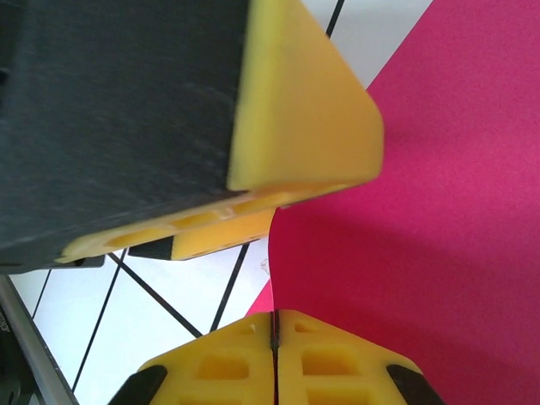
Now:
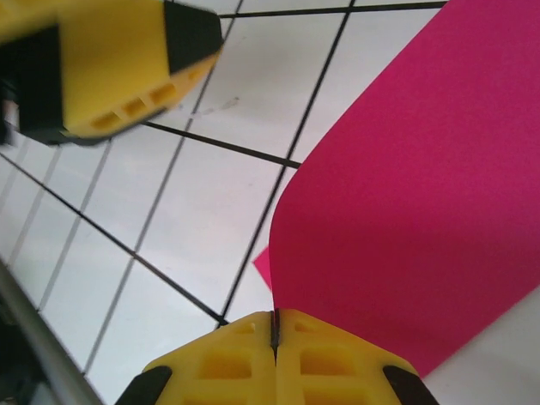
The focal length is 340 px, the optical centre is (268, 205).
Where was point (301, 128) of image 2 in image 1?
hidden
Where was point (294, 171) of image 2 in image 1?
hidden
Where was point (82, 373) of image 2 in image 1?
[70, 390]
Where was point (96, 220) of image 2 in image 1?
hidden
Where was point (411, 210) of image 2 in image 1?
[432, 221]
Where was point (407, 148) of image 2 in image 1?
[426, 138]
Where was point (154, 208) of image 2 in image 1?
hidden
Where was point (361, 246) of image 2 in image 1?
[366, 266]
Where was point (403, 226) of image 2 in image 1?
[420, 241]
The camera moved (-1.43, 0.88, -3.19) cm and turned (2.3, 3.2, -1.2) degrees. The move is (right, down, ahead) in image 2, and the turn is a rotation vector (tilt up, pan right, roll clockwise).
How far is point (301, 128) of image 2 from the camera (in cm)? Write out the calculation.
Match in image 1: hidden, so can't triangulate
Depth ≈ 20.1 cm
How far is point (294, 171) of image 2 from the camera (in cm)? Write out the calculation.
Match in image 1: hidden, so can't triangulate
Depth ≈ 19.6 cm
